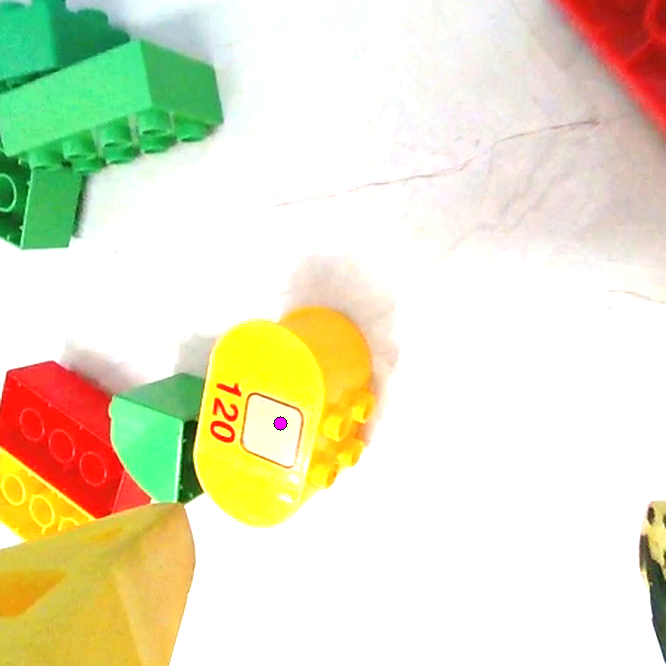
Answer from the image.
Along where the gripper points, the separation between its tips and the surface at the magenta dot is 63 mm.
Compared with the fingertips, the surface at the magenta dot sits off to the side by 37 mm to the left.
